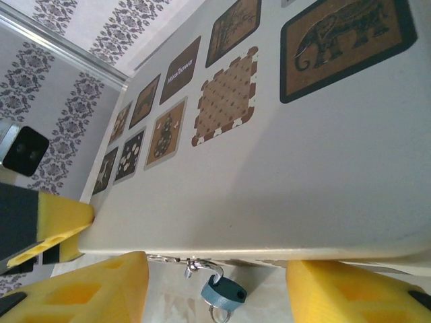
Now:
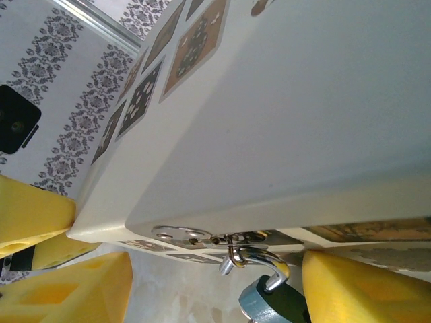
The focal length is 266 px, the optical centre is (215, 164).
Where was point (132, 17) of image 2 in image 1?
[101, 47]
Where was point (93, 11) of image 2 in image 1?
[64, 43]
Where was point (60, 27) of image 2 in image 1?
[32, 60]
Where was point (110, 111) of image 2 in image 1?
[86, 135]
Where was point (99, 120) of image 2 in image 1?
[76, 142]
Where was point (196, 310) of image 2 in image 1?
[177, 302]
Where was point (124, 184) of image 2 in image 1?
[124, 223]
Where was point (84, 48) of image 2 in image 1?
[57, 78]
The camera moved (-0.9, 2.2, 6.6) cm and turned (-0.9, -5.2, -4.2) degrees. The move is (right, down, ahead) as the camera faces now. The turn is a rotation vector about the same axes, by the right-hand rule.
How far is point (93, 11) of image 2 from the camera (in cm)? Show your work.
Match in image 1: (64, 43)
Lens distortion: small
With the camera's turn undone = (64, 43) rotated by (0.9, 5.2, 4.2) degrees = (102, 34)
Disparity in y = 34 - 11 = 23 px
Pixels from centre = 34 - 164 = -130 px
Depth = (focal length * move down - pixels from centre * move ahead) / disparity = (266 * 2.2 - (-130) * 6.6) / 23 = (585.2 - (-858)) / 23 = 1443.2 / 23 = 62.7 cm
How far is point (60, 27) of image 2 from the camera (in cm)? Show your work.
Match in image 1: (32, 60)
Lens distortion: small
With the camera's turn undone = (32, 60) rotated by (0.9, 5.2, 4.2) degrees = (72, 49)
Disparity in y = 49 - 27 = 22 px
Pixels from centre = 49 - 164 = -115 px
Depth = (focal length * move down - pixels from centre * move ahead) / disparity = (266 * 2.2 - (-115) * 6.6) / 22 = (585.2 - (-759)) / 22 = 1344.2 / 22 = 61.1 cm
